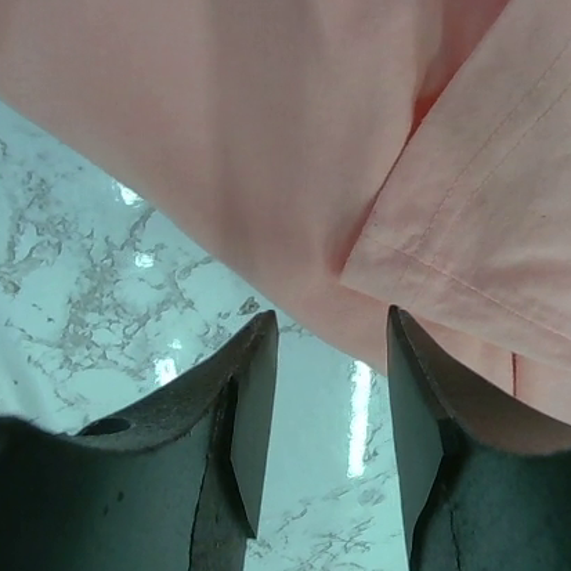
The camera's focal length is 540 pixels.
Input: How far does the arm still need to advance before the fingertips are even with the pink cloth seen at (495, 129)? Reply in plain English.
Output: In the gripper's forward direction, the gap from the tips to the pink cloth seen at (495, 129) measures 3.9 cm.
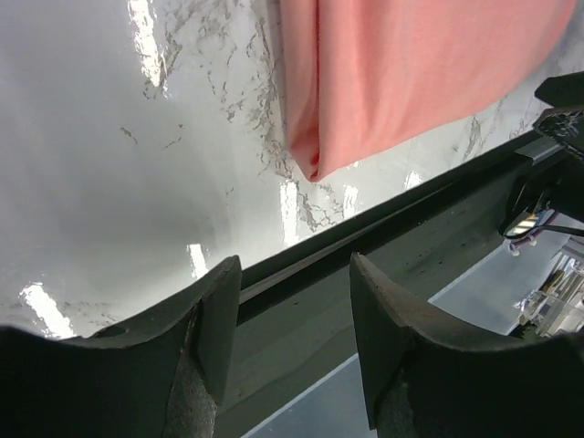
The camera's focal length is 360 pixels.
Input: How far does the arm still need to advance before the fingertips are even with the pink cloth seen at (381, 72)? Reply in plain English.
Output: In the gripper's forward direction, the gap from the tips to the pink cloth seen at (381, 72) measures 5.2 cm.
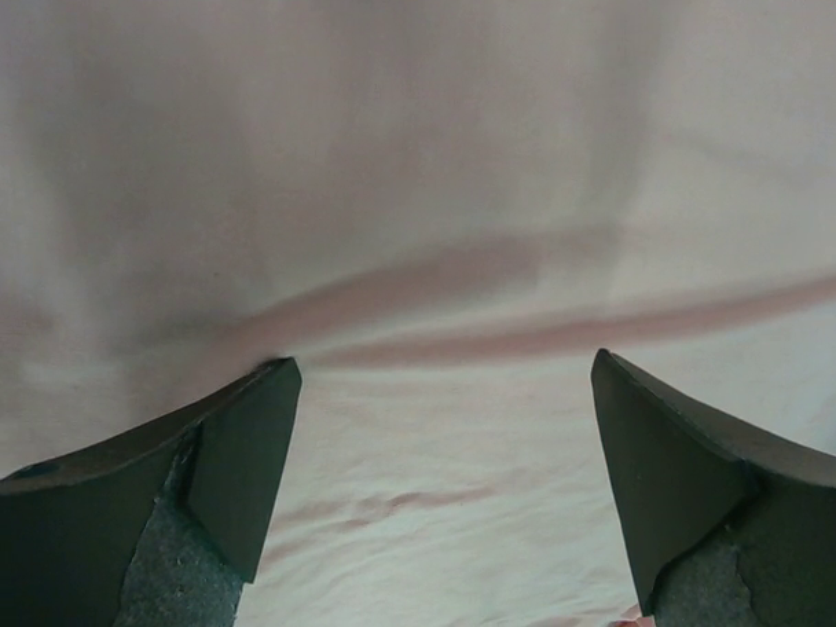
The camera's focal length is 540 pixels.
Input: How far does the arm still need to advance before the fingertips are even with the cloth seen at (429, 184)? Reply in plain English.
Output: In the gripper's forward direction, the gap from the tips to the cloth seen at (429, 184) measures 3.3 cm.
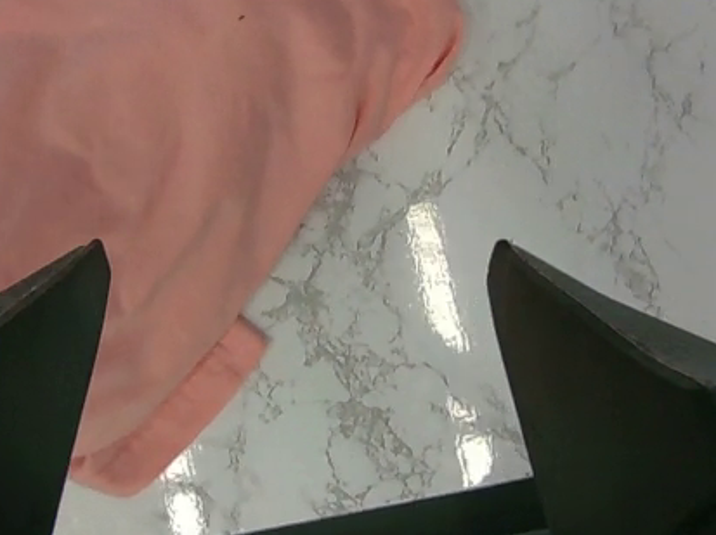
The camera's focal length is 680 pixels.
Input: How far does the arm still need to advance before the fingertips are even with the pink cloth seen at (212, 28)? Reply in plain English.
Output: In the gripper's forward direction, the gap from the tips to the pink cloth seen at (212, 28) measures 18.0 cm.
